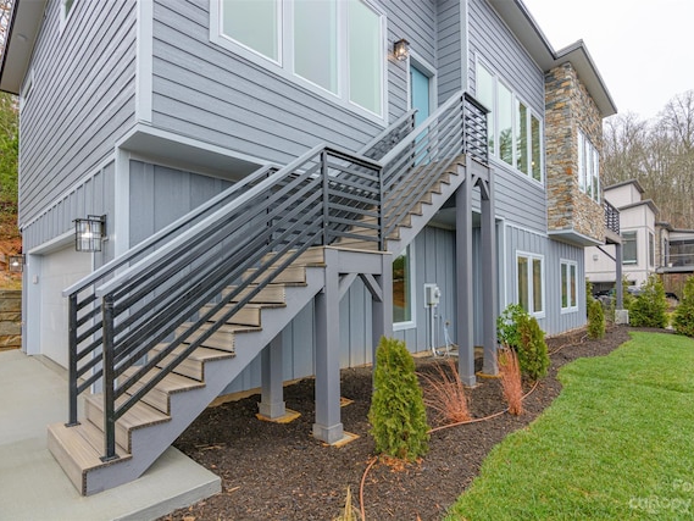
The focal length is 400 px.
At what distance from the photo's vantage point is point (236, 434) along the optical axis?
11.3 ft

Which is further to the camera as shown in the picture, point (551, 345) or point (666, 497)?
point (551, 345)

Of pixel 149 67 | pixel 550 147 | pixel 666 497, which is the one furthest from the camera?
pixel 550 147

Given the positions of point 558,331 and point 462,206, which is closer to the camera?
point 462,206

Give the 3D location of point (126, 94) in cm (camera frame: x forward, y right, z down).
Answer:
(366, -202, -152)

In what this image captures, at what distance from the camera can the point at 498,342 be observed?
20.6 ft

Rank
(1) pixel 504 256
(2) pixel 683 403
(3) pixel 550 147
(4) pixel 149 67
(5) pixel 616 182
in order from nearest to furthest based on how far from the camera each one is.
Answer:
(4) pixel 149 67 → (2) pixel 683 403 → (1) pixel 504 256 → (3) pixel 550 147 → (5) pixel 616 182

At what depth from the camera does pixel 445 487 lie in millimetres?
2645

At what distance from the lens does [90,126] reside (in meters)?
4.45

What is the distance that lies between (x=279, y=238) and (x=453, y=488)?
2188 mm

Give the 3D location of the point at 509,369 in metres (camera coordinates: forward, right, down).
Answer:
(4.17, 1.69, 1.13)

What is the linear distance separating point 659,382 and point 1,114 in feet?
54.9

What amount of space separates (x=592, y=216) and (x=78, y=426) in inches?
475

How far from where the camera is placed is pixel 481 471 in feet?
9.48

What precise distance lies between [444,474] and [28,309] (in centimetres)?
774

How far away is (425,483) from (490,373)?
330 centimetres

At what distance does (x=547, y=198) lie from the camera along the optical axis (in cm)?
997

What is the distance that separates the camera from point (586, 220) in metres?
10.5

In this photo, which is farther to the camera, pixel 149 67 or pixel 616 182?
pixel 616 182

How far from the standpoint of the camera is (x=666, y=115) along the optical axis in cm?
2439

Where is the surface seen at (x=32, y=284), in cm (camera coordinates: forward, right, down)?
(711, -561, 44)

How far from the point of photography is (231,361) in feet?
9.46

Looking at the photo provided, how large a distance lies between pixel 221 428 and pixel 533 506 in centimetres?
253
